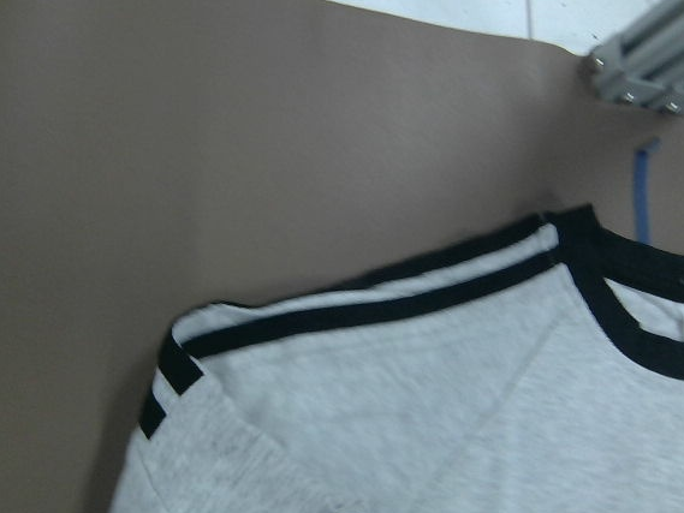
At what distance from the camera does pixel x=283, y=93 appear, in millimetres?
284 millimetres
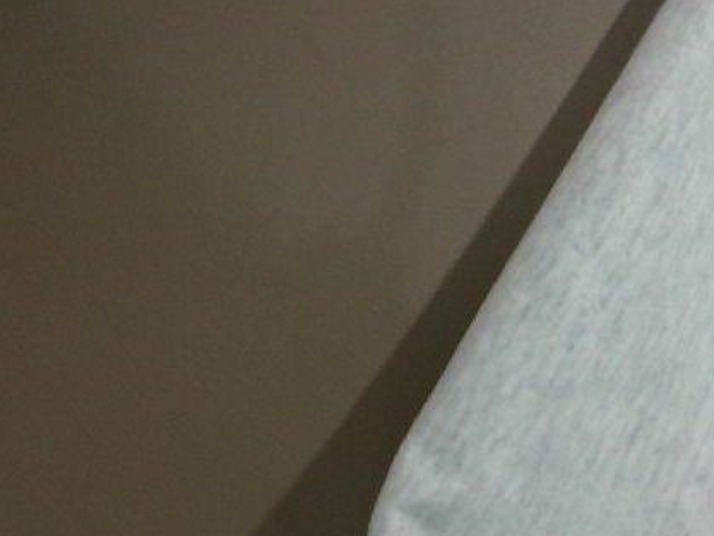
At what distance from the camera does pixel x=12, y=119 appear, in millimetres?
159 millimetres
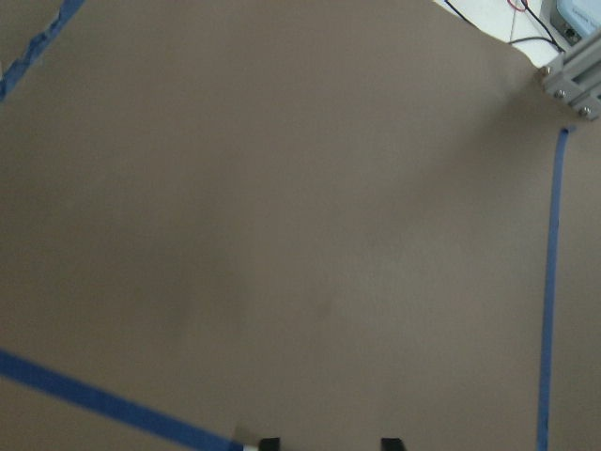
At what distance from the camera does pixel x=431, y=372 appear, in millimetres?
283 millimetres
